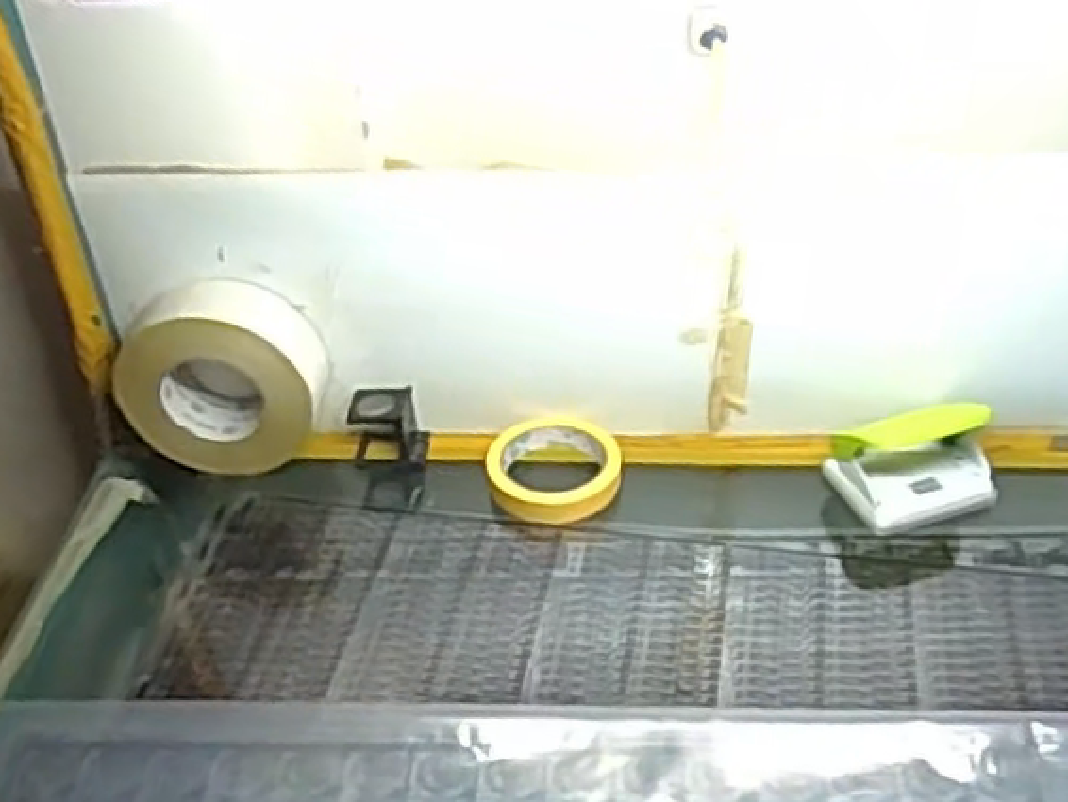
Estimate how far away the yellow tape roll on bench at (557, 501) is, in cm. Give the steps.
Edge pixels: (483, 467), (622, 467)
True span across the view ≈ 10.5 cm
Span in the image = 622 − 483 = 139 px
Focal length ≈ 1200 px
Distance = focal length × true span / span in the image = 1200 × 10.5 / 139 = 90.6 cm
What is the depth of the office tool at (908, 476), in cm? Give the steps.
Edge pixels: (820, 467), (990, 421)
True span across the view ≈ 12.7 cm
Span in the image = √((990 − 820)² + (467 − 421)²) = 176 px
Distance = focal length × true span / span in the image = 1200 × 12.7 / 176 = 86.6 cm
